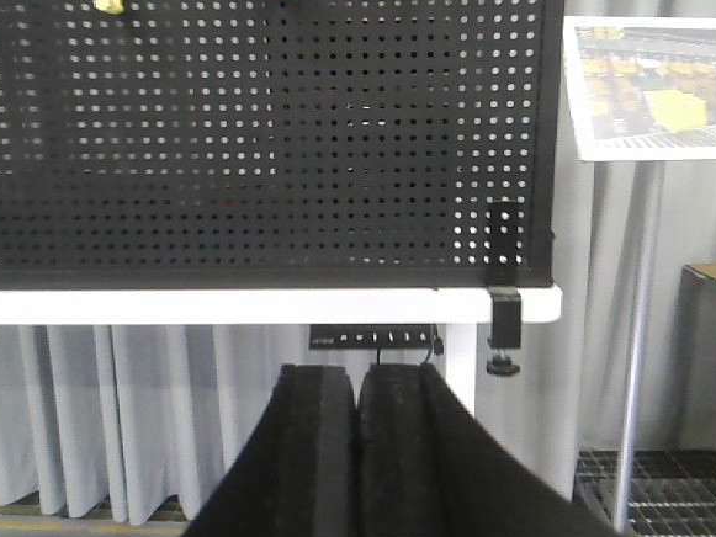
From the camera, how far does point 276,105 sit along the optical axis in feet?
2.02

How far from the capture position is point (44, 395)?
58.21 inches

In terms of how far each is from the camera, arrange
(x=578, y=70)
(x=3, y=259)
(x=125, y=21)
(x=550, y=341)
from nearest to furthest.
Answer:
(x=125, y=21) → (x=3, y=259) → (x=578, y=70) → (x=550, y=341)

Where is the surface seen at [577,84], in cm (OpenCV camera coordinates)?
(28.4, -23.9, 78.8)

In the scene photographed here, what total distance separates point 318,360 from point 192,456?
446 millimetres

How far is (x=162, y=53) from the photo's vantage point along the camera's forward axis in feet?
1.99

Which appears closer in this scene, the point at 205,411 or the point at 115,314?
the point at 115,314

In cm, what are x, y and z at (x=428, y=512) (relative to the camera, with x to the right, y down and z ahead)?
(0.9, 3.0, 7.7)

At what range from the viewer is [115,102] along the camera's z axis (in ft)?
2.04

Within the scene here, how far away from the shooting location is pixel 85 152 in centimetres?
63.4

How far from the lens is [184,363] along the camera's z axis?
1.43 metres

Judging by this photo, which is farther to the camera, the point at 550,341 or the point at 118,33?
the point at 550,341

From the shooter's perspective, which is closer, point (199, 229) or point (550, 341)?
point (199, 229)

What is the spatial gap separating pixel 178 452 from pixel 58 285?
943 mm

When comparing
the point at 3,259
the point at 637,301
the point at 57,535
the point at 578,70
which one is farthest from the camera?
the point at 57,535

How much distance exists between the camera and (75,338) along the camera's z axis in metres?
1.43

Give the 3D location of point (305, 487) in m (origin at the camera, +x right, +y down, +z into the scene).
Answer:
(-0.007, 0.028, 0.079)

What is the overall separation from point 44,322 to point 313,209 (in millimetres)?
309

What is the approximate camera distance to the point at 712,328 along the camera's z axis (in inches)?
58.90

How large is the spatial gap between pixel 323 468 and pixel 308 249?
572 millimetres

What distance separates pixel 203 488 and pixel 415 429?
5.182 ft

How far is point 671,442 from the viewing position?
1593mm

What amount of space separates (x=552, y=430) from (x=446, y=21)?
108.6 centimetres
